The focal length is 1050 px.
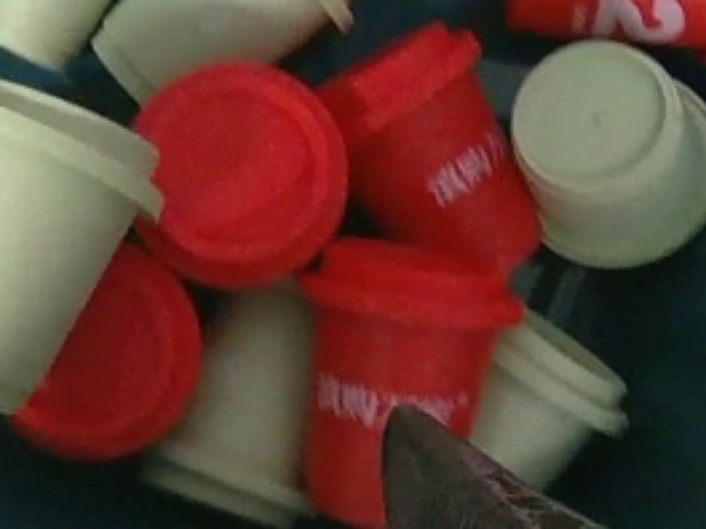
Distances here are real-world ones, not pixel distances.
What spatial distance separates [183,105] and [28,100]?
0.03 m

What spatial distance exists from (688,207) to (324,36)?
7.5 centimetres

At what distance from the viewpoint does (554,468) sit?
7.50 inches

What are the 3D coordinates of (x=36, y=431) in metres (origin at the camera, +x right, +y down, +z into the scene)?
(-0.052, 0.027, 0.165)

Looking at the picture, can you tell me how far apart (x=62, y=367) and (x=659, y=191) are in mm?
100

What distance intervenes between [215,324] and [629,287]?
8.3 centimetres

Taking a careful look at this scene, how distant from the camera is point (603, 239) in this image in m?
0.19

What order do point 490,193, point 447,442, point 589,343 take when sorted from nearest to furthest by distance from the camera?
point 447,442, point 490,193, point 589,343

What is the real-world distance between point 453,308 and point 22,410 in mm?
70

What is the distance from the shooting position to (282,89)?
171 mm

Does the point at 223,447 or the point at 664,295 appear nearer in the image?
the point at 223,447

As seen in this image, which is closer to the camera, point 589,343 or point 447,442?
point 447,442

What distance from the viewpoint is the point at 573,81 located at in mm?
176

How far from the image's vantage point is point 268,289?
0.18m

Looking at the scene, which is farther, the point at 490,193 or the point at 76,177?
the point at 490,193

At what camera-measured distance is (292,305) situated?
18.3 centimetres

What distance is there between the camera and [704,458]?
175mm

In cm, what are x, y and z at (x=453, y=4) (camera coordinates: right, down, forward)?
(1.9, -5.1, 21.5)

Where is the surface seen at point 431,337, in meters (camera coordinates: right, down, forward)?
(0.012, 0.011, 0.164)

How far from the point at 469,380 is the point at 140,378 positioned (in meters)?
0.05

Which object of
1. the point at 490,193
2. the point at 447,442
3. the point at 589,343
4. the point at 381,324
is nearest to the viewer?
the point at 447,442

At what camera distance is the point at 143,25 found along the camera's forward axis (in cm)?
18.5

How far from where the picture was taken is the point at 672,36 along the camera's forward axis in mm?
199
